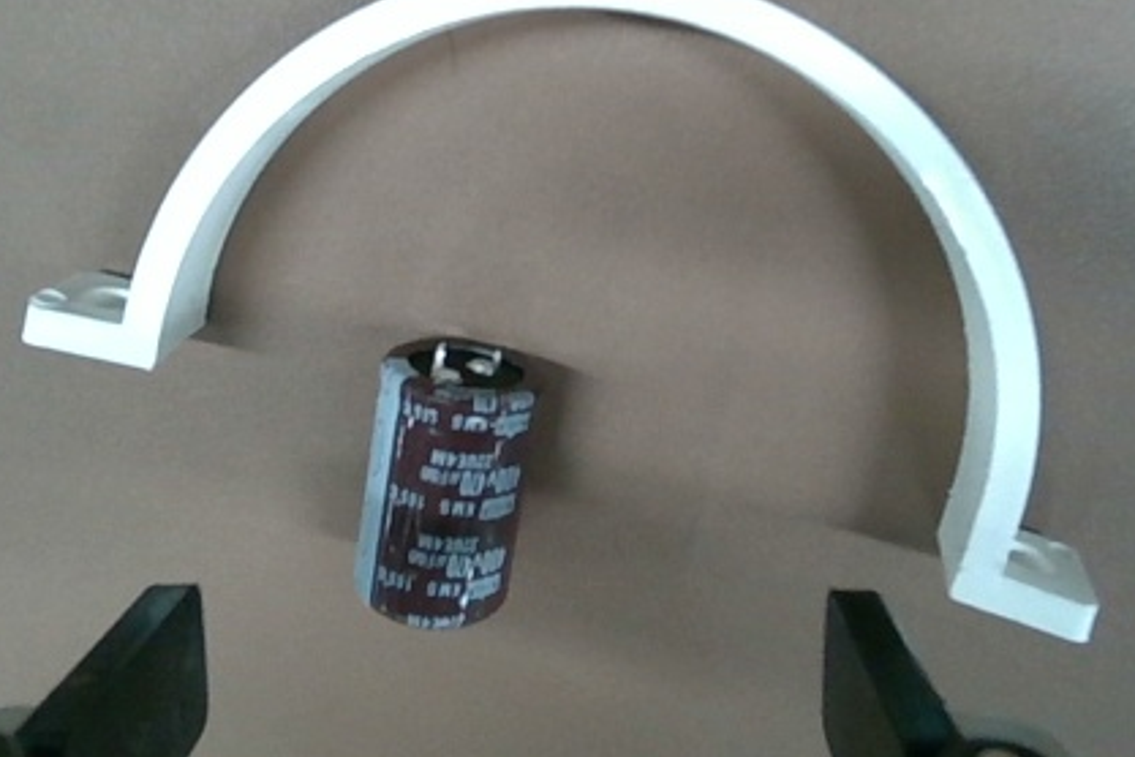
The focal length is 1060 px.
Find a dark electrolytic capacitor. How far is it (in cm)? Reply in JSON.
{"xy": [450, 483], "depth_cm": 18.4}
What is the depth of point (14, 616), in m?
0.229
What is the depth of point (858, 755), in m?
0.131
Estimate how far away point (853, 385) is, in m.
0.203
